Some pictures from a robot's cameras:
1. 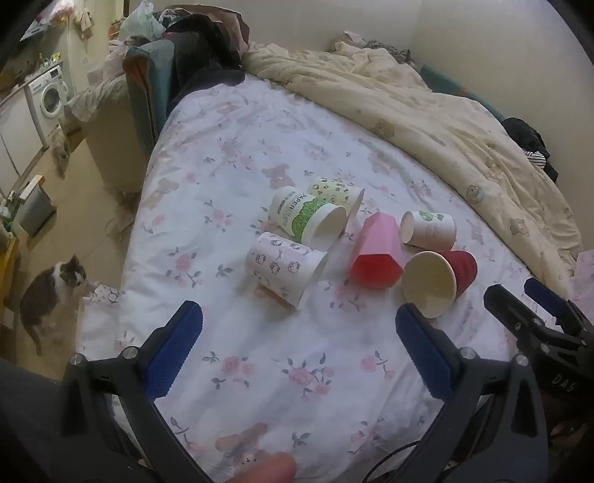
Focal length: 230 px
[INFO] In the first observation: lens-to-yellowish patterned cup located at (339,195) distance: 30.0 centimeters
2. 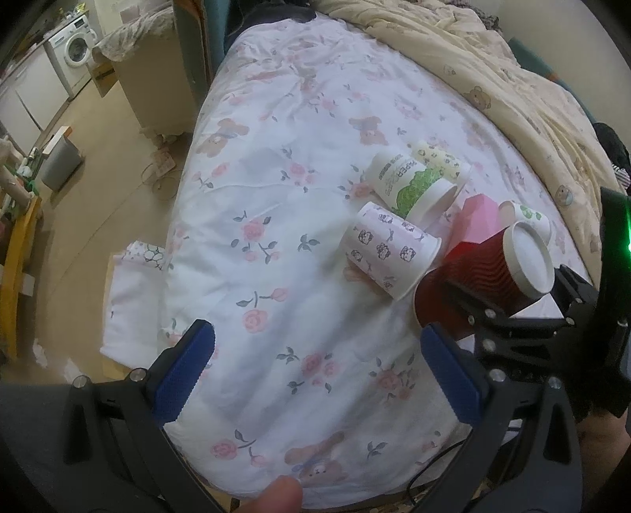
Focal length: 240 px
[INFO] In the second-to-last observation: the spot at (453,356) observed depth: 5.9 centimeters
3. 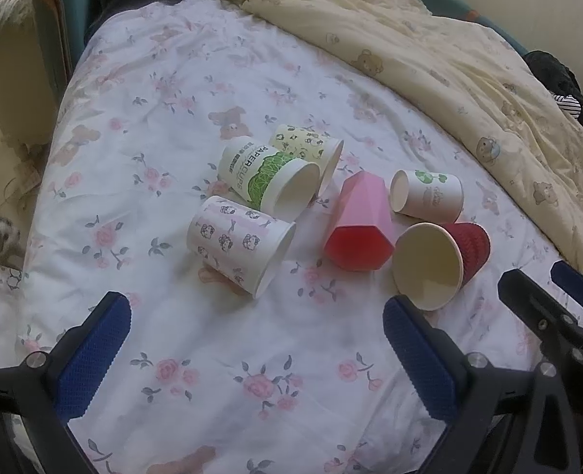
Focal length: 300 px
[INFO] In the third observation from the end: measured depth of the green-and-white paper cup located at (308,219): 25.9 centimeters
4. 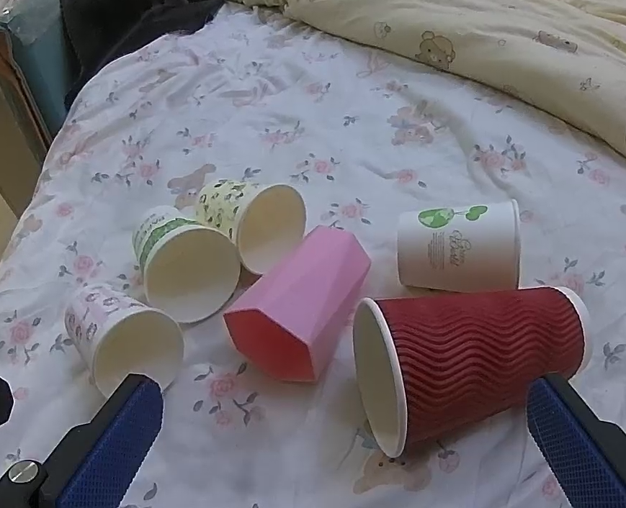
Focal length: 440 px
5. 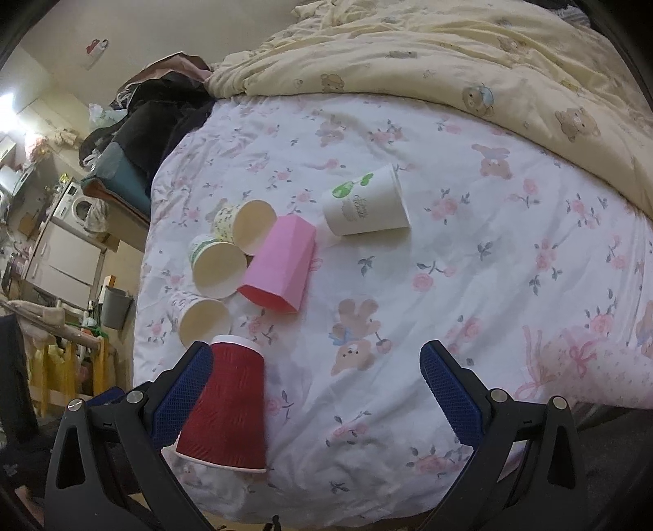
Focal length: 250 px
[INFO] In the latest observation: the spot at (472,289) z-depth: 19.8 centimeters
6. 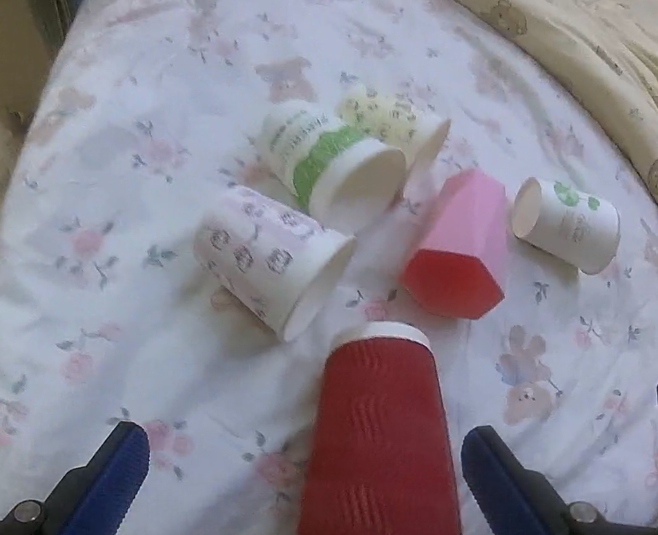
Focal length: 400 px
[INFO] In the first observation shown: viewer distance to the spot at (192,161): 35.3 centimeters
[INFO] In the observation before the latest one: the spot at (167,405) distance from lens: 6.6 centimeters
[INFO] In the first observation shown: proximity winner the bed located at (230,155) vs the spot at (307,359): the spot at (307,359)
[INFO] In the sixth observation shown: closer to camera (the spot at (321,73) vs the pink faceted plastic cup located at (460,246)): the pink faceted plastic cup located at (460,246)
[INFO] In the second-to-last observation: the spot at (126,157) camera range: 50.2 centimeters
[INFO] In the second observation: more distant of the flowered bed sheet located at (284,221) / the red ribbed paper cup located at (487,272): the flowered bed sheet
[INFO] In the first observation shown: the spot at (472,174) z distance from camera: 42.5 centimeters
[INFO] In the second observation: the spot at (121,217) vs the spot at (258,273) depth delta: 49.9 centimeters
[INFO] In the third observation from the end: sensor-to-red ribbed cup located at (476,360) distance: 20.0 centimeters
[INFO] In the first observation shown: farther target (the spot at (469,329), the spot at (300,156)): the spot at (300,156)
